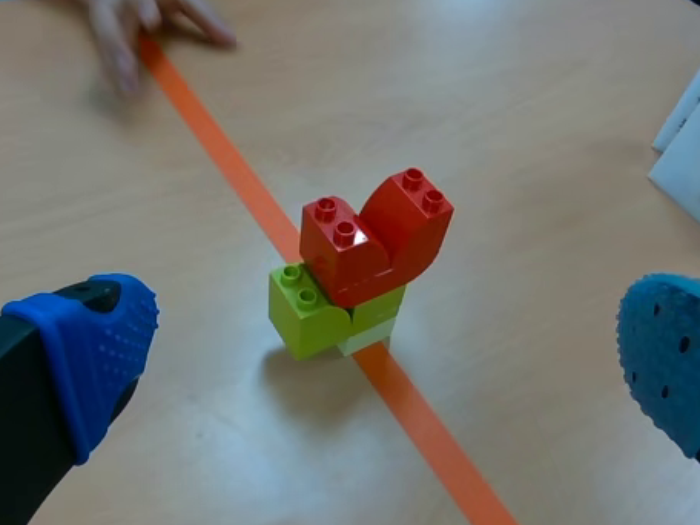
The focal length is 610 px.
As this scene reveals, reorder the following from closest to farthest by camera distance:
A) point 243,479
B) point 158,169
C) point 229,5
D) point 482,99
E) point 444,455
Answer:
point 243,479 → point 444,455 → point 158,169 → point 482,99 → point 229,5

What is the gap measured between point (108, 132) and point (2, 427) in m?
0.391

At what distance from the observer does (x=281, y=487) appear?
0.283m

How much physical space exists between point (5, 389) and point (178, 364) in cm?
24.8

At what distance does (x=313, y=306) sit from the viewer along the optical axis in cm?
28.1

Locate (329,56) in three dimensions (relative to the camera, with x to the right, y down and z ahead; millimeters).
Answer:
(-18, -179, 527)

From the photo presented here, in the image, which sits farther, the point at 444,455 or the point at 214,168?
the point at 214,168

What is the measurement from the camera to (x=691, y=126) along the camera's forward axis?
1.421 ft

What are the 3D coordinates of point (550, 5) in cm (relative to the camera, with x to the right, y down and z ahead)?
(21.3, -27.4, 64.8)

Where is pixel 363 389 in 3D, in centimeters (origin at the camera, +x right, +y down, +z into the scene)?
(0.7, 6.8, 32.3)

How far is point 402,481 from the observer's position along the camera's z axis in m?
0.292

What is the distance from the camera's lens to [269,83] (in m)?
0.491

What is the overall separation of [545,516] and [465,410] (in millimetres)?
64

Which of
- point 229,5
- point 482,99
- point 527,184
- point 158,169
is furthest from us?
point 229,5

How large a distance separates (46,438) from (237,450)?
21.5 centimetres

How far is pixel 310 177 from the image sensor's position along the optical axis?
42.5 cm

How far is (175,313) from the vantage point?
1.109 feet

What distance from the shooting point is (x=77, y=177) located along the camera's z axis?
39.6 centimetres

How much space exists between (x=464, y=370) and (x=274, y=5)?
0.406m

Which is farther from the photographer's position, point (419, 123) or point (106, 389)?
point (419, 123)

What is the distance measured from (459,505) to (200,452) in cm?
12.8

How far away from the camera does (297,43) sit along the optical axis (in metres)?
0.534
